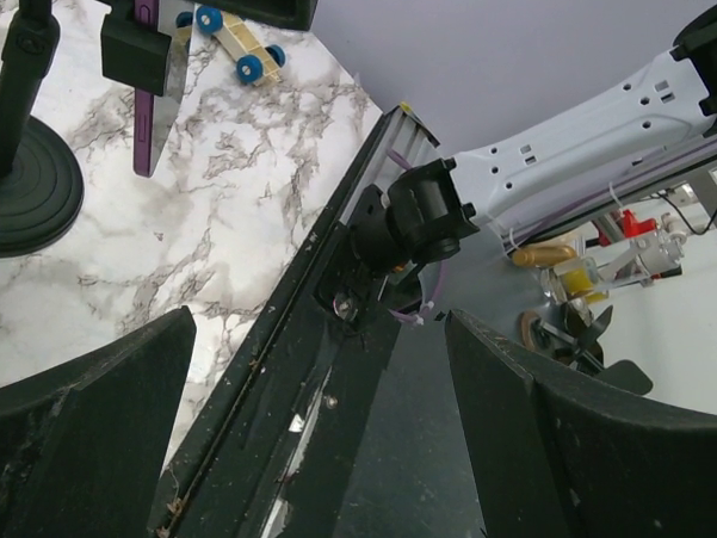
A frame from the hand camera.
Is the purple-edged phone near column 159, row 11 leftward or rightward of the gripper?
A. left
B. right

A

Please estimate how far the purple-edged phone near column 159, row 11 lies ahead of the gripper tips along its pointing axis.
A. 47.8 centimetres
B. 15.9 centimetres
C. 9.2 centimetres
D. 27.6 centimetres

C

